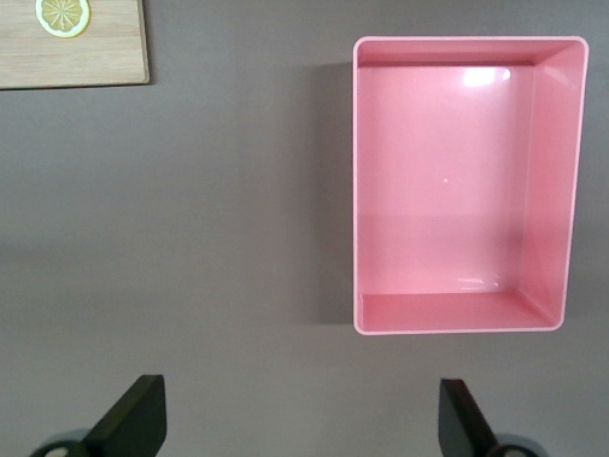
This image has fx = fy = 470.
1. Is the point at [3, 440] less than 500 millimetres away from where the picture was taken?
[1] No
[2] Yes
1
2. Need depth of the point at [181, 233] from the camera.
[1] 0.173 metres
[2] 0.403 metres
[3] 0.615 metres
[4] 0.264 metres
3
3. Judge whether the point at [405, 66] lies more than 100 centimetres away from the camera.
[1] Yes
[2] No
2
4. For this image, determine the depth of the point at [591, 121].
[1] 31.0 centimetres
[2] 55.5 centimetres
2
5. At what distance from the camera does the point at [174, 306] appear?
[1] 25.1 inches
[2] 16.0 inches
1
